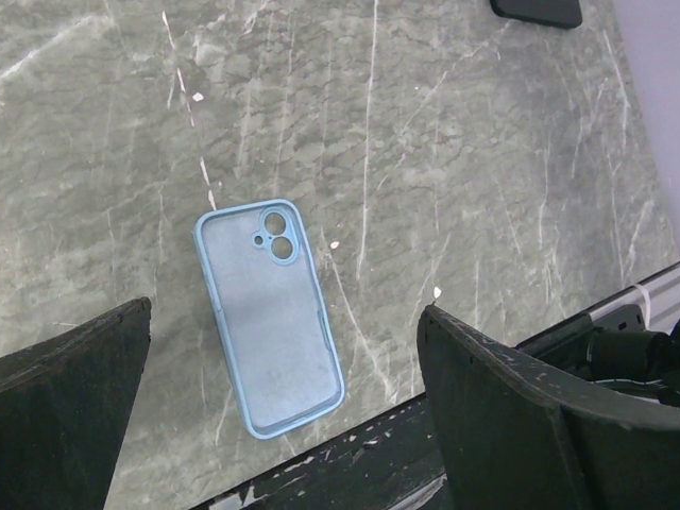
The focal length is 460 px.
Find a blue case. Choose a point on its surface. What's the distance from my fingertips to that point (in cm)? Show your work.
Where the fingertips would meet: pixel (282, 311), depth ≈ 14.9 cm
Blue case: pixel (254, 252), depth ≈ 31.6 cm
Forward = object depth - fingertip depth = 31.6 - 14.9 = 16.7 cm
Right of the fingertips ≈ -2.6 cm
Down from the fingertips ≈ -2.1 cm
Distance = √(forward² + right² + down²) = √(16.7² + (-2.6)² + (-2.1)²) = 17.0 cm
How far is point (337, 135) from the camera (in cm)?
36.1
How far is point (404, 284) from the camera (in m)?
0.37
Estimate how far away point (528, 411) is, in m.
0.08
